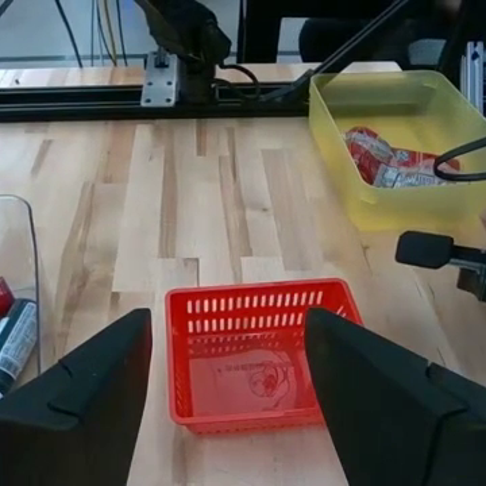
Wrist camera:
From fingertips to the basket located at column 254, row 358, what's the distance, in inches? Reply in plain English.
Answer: The fingertips are 11.2 in from the basket located at column 254, row 358.
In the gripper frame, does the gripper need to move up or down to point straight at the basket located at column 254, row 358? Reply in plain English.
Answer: In the end effector's frame, pointing straight at the basket located at column 254, row 358 requires the gripper to move down.
